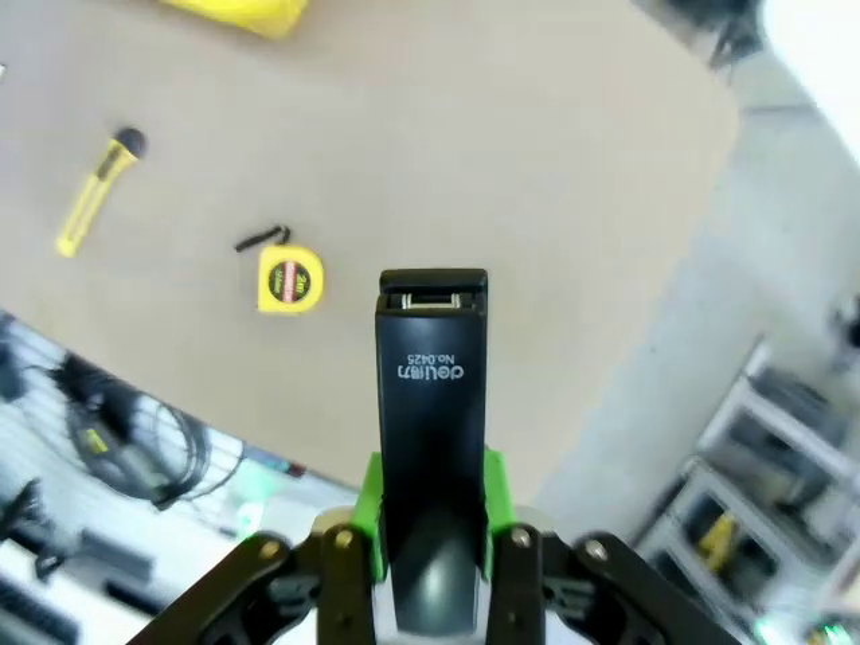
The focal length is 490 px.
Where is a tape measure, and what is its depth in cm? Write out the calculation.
Position in the image: (290, 281)
Opposite edges: (290, 245), (290, 313)
Apparent span = 313 − 245 = 68 px
Actual span ≈ 6.1 cm
Distance from the camera = focal length × actual span ÷ apparent span = 490 × 6.1 ÷ 68 = 44.0 cm
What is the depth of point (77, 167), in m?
0.368
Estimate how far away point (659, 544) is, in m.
1.691
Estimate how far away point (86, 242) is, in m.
0.393
